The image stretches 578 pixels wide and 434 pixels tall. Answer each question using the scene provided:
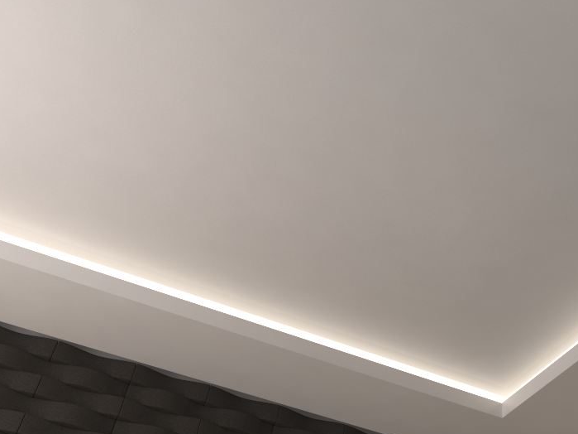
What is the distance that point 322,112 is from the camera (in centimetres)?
276

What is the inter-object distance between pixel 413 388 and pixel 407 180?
1.38m

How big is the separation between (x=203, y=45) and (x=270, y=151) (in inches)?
20.5

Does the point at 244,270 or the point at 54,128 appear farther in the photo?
the point at 244,270

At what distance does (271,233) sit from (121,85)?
36.5 inches

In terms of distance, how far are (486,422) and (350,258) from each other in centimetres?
139

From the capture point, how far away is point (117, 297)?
3.58 m

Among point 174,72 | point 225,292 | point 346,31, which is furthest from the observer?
point 225,292

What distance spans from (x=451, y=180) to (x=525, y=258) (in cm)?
60

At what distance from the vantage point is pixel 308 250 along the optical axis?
3390 millimetres

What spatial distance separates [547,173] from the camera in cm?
279

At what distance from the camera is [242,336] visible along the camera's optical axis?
368 cm

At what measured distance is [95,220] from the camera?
3474mm

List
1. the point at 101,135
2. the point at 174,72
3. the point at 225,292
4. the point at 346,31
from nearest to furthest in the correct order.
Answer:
the point at 346,31 → the point at 174,72 → the point at 101,135 → the point at 225,292

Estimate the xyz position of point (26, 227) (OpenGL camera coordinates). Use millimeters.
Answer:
(-1193, -45, -3590)

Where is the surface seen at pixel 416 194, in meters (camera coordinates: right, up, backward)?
(0.53, 0.09, -3.00)

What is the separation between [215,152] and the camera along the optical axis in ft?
9.91

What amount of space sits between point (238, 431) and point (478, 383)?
1339 mm

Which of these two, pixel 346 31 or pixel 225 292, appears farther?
pixel 225 292

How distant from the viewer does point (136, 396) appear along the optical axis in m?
3.93

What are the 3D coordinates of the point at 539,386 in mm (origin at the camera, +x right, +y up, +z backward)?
(1294, -883, -3656)

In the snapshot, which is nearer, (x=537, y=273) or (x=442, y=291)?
(x=537, y=273)

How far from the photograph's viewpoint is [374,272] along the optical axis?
135 inches
